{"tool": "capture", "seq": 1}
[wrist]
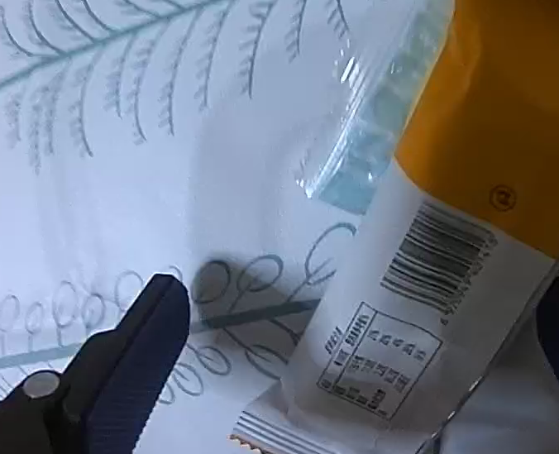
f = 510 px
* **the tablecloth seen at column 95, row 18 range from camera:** 13 cm
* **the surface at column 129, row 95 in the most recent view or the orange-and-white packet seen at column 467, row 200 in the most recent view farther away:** the surface at column 129, row 95 in the most recent view
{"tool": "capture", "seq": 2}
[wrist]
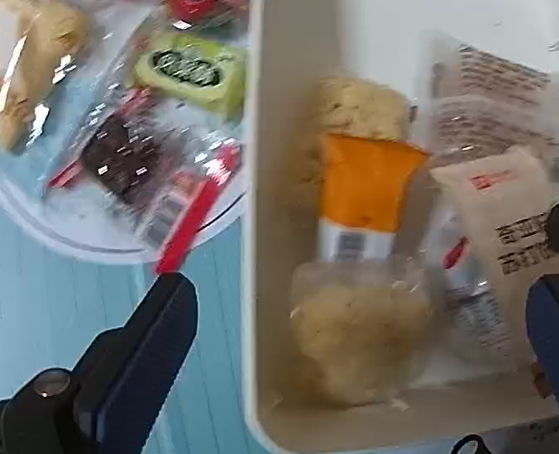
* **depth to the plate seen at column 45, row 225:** 28 cm
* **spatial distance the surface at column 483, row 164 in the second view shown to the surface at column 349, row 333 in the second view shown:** 11 cm
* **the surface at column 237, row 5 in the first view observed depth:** 13 cm
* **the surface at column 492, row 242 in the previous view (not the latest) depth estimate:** 8 cm
